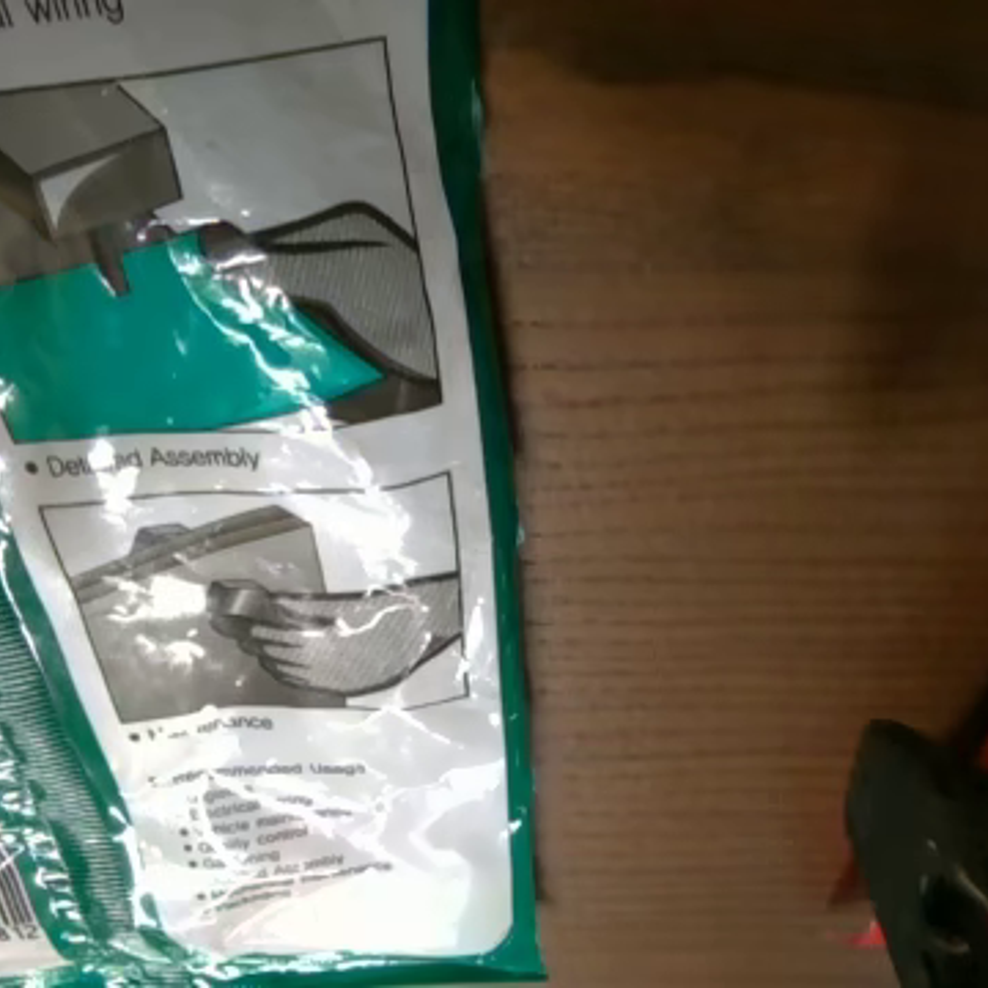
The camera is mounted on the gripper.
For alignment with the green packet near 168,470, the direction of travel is left.
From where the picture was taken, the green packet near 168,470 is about 11cm away.
